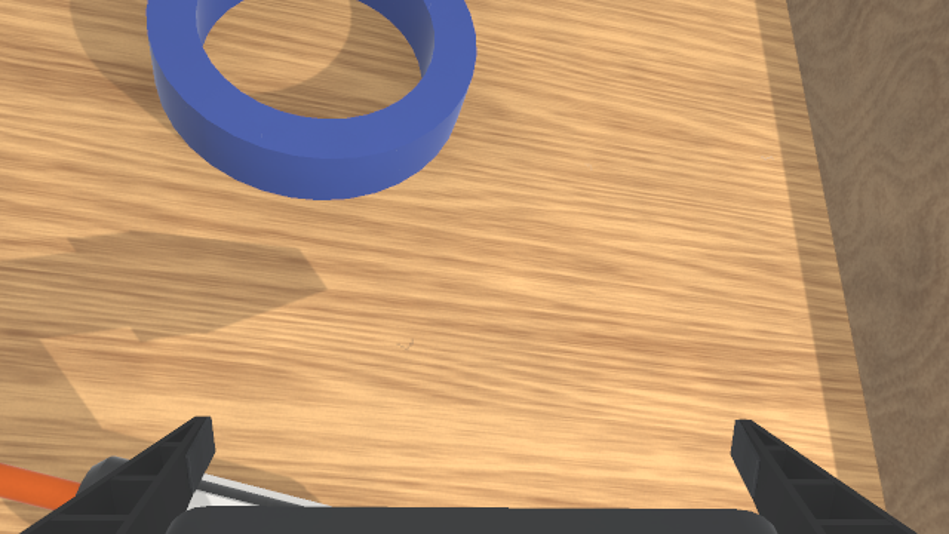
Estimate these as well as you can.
Sighting down the gripper, is the point at (285, 258) within 0.03 m of that line?
(A) Yes (B) No
(B)
How far is it, along the gripper's heading, from the fingertips to the roll of tape seen at (312, 144)?
(A) 0.095 m (B) 0.060 m
(A)
Still short of the point at (328, 386) after the jaws advance 0.1 m straight ahead?
(A) No (B) Yes
(A)
